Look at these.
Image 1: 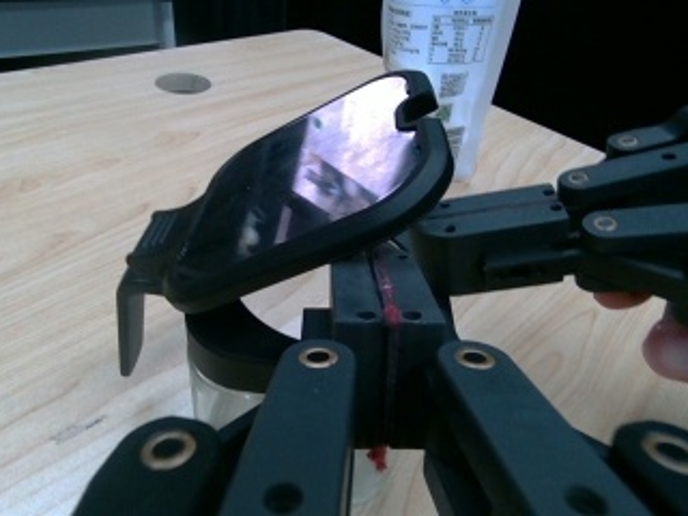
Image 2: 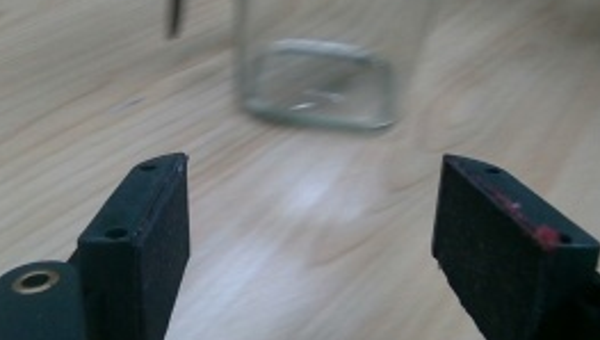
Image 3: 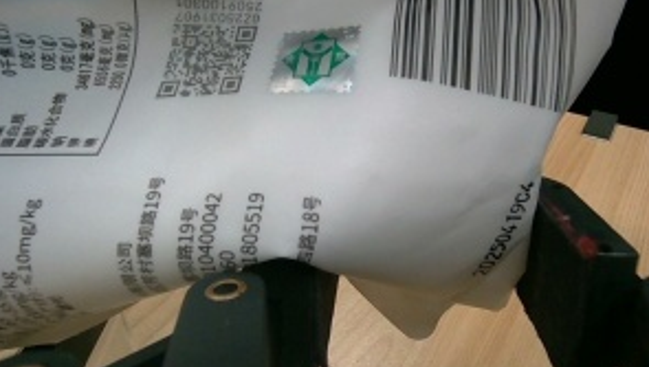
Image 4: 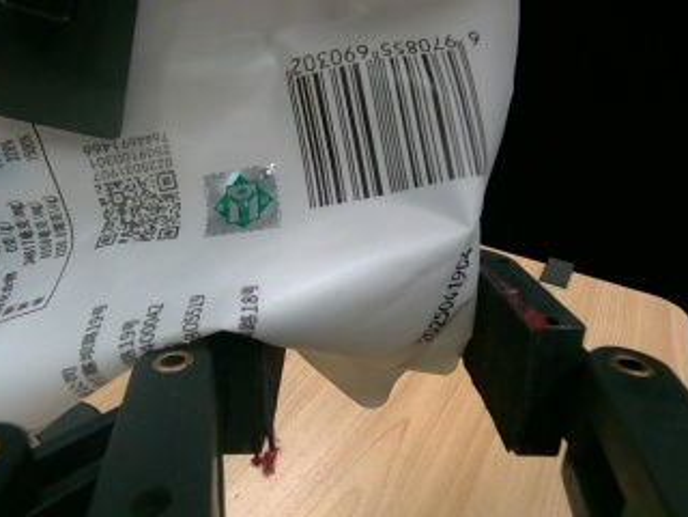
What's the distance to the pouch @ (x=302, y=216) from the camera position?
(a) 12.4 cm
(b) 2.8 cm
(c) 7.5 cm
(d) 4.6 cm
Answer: (c) 7.5 cm
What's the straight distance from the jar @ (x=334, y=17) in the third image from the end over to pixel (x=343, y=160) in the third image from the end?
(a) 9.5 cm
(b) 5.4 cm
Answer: (b) 5.4 cm
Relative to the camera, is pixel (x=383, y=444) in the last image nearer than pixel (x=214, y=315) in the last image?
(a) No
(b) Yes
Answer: (a) No
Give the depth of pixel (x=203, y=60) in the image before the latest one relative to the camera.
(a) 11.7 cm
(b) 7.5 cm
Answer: (b) 7.5 cm
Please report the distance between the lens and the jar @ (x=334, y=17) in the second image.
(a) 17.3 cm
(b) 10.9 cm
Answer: (a) 17.3 cm
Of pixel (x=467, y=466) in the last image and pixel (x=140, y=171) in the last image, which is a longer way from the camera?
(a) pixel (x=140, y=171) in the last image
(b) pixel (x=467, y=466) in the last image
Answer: (b) pixel (x=467, y=466) in the last image
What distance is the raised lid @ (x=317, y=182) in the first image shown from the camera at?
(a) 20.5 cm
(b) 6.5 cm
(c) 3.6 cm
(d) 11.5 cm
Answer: (d) 11.5 cm
